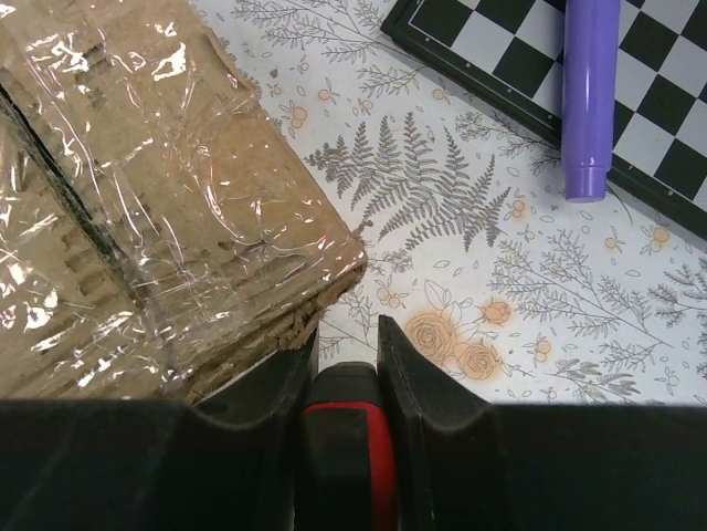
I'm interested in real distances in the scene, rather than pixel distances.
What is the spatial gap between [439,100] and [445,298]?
6.01 inches

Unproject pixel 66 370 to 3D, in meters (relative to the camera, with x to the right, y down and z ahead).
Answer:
(-0.070, 0.024, 0.104)

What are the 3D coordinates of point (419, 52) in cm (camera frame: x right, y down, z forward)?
(4.8, -16.0, 31.8)

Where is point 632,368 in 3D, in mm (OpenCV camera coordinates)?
(214, 76, 331)

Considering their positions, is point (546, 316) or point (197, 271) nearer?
point (197, 271)

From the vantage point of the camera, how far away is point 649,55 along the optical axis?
323 mm

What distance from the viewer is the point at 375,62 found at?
1.094ft

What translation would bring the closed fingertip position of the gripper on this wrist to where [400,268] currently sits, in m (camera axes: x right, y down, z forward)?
(0.036, -0.021, 0.176)

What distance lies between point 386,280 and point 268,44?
7.90 inches

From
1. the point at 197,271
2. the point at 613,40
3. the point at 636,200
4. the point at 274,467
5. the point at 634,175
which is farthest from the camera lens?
the point at 636,200

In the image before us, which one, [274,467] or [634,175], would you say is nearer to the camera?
[274,467]

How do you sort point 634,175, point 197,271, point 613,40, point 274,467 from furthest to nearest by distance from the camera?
1. point 634,175
2. point 613,40
3. point 197,271
4. point 274,467

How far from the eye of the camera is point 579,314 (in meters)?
0.331

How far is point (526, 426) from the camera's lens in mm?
33

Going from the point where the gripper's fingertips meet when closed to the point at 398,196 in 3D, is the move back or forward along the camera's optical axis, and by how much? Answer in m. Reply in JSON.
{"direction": "forward", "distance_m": 0.179}

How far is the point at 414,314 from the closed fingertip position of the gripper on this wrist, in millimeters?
182

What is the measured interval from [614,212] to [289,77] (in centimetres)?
27.3

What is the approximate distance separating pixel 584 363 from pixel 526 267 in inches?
3.38

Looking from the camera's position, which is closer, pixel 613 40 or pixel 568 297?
pixel 613 40

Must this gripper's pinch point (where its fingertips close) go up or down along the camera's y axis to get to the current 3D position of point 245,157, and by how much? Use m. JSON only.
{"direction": "up", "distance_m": 0.047}

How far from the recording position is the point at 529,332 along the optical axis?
1.076 feet

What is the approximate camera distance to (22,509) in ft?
0.096

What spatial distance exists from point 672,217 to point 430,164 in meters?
0.189

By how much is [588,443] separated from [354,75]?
342mm

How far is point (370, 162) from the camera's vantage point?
329mm

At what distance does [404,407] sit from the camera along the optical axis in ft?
0.251

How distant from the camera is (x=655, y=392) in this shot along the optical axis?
13.02 inches
